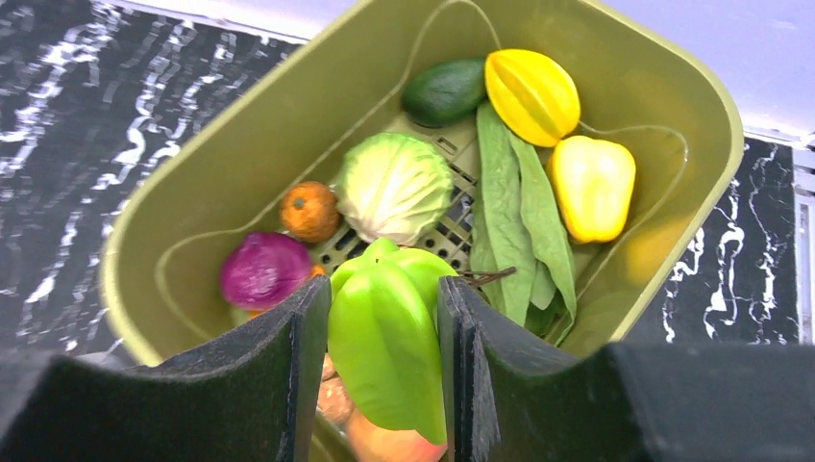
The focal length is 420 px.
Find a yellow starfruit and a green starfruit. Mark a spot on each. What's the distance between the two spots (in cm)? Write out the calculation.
Yellow starfruit: pixel (530, 86), depth: about 35.2 cm
Green starfruit: pixel (382, 337), depth: about 13.7 cm
Offset in the image plane: about 19.5 cm
Depth offset = 35.2 - 13.7 = 21.5 cm
Straight-line distance = sqrt(offset in the image plane^2 + depth offset^2) = sqrt(19.5^2 + 21.5^2) = 29.0 cm
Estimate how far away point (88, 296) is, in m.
0.41
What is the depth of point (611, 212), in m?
0.34
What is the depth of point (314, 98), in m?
0.33
